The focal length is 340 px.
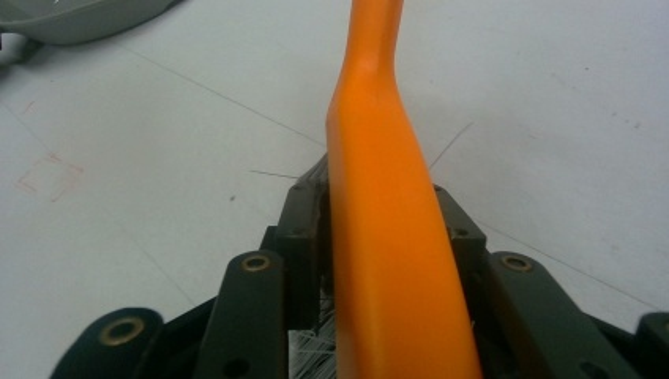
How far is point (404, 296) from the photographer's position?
64mm

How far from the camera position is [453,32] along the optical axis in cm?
19.4

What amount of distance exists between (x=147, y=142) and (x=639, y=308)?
0.238 meters

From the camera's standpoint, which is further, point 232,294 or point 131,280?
point 131,280

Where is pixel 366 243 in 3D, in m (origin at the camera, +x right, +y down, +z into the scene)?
(0.007, 0.011, 0.071)

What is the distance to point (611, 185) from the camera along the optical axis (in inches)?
5.07

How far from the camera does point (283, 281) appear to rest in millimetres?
66

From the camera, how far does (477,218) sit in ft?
0.442

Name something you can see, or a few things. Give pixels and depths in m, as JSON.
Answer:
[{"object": "brush", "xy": [379, 158], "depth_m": 0.085}]

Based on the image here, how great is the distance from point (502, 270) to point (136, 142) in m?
0.211

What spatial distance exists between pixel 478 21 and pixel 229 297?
0.666 feet

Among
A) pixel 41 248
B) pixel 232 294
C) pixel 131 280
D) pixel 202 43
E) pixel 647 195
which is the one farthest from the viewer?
pixel 202 43

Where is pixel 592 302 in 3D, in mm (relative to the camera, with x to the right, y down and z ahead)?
(84, 37, 111)

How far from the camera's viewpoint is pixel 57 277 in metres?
0.167

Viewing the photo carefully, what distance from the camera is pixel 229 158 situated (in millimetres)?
182

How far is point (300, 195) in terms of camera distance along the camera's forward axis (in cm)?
9.5

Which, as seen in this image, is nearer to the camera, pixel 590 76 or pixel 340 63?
pixel 590 76

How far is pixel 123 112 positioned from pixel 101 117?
1.7cm
